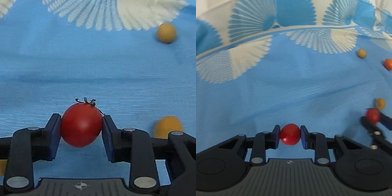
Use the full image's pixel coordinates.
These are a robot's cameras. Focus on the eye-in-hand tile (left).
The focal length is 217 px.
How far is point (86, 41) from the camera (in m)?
0.271
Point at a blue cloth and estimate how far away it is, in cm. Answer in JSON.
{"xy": [55, 60], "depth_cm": 24.4}
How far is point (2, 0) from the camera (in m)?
0.356
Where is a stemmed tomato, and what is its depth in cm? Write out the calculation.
Position in the image: (81, 125)
Edge pixels: (65, 142), (96, 106)
Size in pixels = √((96 - 65)² + (142 - 106)²) = 48 px
Real size ≈ 2.9 cm
Depth = focal length · real size / size in pixels = 217 · 2.9 / 48 = 13.1 cm
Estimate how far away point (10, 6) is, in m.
0.342
